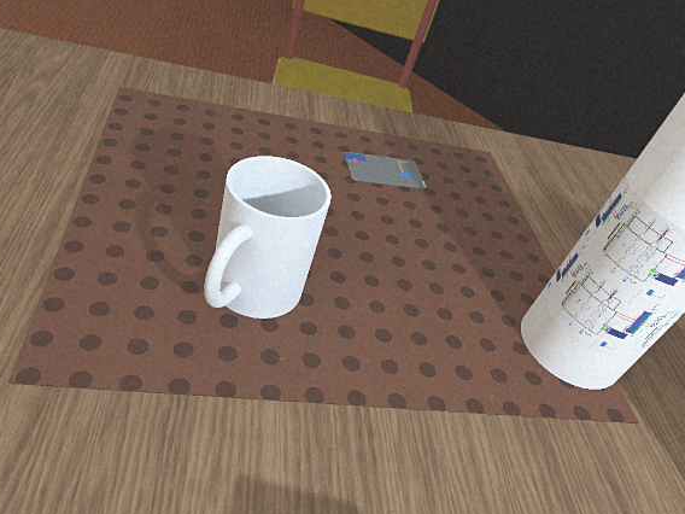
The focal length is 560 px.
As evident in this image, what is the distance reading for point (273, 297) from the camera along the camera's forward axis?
40.7 cm

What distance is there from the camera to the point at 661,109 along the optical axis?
2.448 meters

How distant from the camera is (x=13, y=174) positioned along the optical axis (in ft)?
1.524

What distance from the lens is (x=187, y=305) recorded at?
1.343 feet

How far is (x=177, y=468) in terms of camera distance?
31.9 cm

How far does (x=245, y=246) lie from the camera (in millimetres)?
377

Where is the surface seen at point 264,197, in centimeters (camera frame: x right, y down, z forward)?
(-6.0, -4.6, 43.0)

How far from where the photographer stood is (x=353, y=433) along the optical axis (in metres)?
0.369

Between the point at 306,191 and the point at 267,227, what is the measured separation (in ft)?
0.218

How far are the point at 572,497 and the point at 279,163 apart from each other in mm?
304

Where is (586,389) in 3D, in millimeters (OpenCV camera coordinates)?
(194, 105, 457)

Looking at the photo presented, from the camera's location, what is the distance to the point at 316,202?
41.2cm

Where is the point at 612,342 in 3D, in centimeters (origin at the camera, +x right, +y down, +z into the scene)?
(19.7, 6.2, 42.2)

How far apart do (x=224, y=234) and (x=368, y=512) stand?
200 millimetres

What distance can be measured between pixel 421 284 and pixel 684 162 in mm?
217

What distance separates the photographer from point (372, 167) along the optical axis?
623 millimetres
